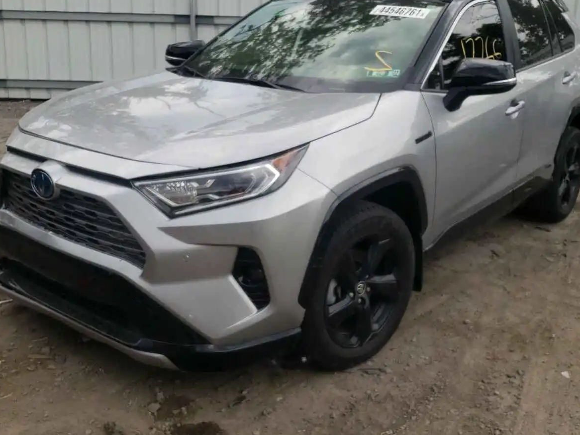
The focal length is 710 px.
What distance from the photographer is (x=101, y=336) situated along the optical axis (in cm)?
292

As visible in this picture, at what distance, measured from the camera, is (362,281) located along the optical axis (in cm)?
328

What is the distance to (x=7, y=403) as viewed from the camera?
311 cm

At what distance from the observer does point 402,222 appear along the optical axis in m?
3.40

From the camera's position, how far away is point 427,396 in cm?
324

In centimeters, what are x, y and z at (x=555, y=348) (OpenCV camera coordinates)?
(138, 68, 367)

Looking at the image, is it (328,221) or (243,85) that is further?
(243,85)

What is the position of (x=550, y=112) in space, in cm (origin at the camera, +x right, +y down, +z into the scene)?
(173, -70, 465)

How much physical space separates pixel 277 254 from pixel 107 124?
38.6 inches

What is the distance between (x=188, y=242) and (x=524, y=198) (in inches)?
109

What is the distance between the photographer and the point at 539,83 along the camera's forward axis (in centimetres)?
448

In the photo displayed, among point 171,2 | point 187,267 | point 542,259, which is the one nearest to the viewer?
point 187,267

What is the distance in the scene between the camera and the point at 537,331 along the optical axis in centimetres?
385

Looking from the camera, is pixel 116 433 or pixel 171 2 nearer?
pixel 116 433

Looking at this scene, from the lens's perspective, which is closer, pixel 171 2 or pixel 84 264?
pixel 84 264

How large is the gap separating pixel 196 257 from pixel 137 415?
84 centimetres

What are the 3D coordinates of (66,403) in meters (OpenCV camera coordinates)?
(-0.97, 0.80, 3.11)

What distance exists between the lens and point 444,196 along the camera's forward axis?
3.67 meters

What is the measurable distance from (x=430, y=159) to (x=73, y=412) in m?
1.99

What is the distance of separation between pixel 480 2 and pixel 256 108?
176 cm

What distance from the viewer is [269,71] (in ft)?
12.3

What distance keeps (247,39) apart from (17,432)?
2.48 m

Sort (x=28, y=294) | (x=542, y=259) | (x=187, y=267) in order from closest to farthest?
(x=187, y=267), (x=28, y=294), (x=542, y=259)
